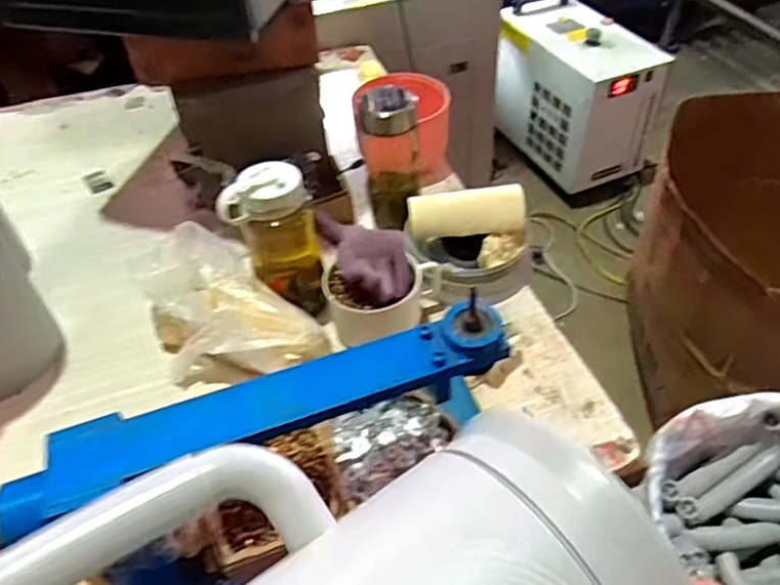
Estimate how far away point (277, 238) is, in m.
0.670
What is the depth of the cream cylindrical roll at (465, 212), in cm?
79.3
